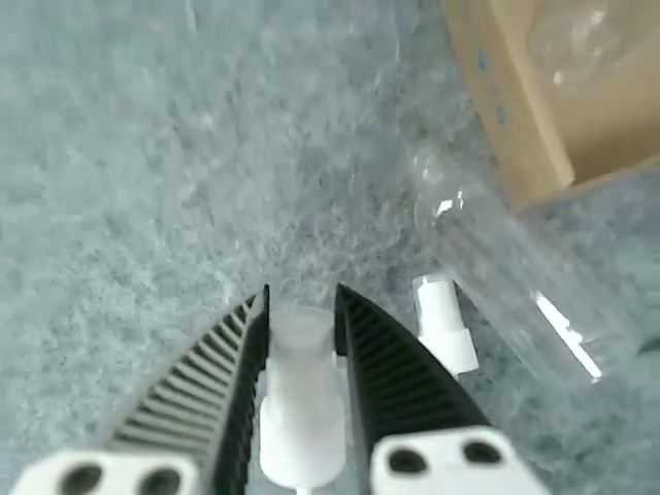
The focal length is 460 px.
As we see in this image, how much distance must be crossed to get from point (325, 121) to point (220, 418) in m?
0.151

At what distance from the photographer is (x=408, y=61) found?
0.207 meters

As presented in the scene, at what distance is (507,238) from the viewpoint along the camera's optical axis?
0.649 ft

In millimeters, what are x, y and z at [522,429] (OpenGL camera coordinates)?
(79, -74, -192)

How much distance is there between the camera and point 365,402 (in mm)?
93

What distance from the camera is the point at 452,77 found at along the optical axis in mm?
205

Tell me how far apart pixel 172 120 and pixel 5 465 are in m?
0.179

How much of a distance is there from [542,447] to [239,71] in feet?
0.682

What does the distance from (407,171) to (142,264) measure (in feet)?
0.414

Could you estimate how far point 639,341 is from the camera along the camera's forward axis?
19.0 cm

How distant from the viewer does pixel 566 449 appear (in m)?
0.190

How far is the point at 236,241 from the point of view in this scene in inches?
8.18

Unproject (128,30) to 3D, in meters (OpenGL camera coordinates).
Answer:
(-0.094, 0.104, -0.220)

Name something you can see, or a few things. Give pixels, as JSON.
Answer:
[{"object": "cardboard box", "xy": [506, 102]}, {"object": "uncapped clear bottle", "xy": [515, 284]}]

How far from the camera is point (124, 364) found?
0.210 metres
